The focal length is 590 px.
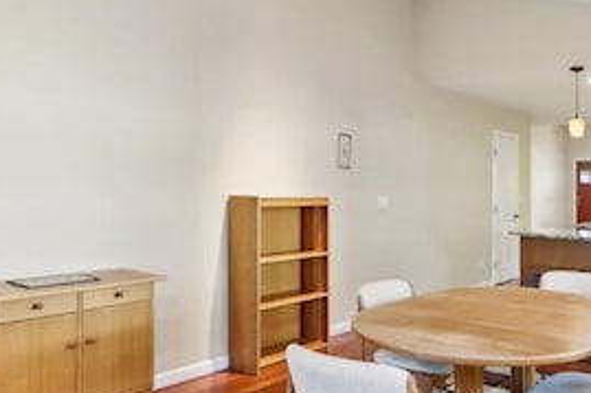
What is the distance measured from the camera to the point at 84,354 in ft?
10.2

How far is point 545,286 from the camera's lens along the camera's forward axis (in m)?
3.39

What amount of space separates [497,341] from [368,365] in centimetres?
71

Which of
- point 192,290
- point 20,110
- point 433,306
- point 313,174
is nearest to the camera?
point 433,306

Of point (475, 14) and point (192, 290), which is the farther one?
point (475, 14)

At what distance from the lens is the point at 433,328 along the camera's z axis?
7.74 ft

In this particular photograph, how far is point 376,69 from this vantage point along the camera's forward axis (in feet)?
18.2

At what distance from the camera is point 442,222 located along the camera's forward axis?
6461 millimetres

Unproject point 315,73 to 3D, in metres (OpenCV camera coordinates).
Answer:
(0.20, -1.02, 4.96)

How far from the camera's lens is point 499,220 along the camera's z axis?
7550mm

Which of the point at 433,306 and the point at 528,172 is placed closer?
the point at 433,306

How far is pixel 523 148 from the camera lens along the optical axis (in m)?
8.09

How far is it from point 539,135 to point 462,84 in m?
3.49

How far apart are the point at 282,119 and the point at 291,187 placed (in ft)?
1.79

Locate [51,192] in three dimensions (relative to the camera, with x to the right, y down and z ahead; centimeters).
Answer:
(-131, -2, 344)

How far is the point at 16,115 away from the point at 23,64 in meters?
0.27

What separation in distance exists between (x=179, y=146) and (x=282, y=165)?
3.14 ft

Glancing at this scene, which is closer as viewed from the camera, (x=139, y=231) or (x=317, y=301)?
(x=139, y=231)

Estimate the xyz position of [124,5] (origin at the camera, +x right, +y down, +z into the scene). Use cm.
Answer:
(-100, -115, 374)

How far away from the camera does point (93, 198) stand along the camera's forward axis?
3617 millimetres

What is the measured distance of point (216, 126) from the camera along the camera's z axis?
4.26 meters

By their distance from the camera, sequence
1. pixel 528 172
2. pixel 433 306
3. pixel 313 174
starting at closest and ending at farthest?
pixel 433 306, pixel 313 174, pixel 528 172

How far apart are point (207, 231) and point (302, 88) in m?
1.45
